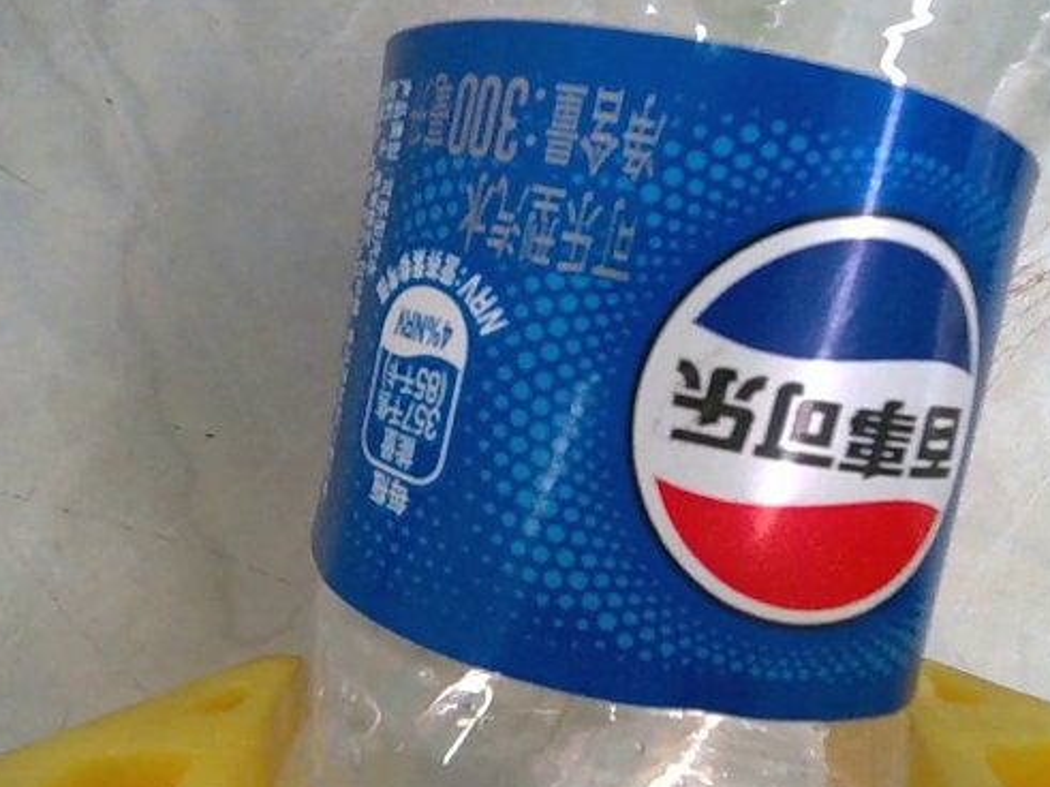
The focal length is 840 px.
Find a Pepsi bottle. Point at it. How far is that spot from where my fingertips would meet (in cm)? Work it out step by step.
Where the fingertips would meet: at (576, 707), depth ≈ 9.3 cm
Pepsi bottle: at (702, 178), depth ≈ 5.2 cm
Ahead = object depth - fingertip depth = 5.2 - 9.3 = -4.1 cm
Right of the fingertips ≈ 0.7 cm
Down from the fingertips ≈ -4.8 cm
Straight-line distance = √(ahead² + right² + down²) = √((-4.1)² + 0.7² + (-4.8)²) = 6.4 cm
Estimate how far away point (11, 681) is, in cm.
9.4
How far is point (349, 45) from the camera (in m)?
0.098
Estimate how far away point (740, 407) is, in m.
0.054
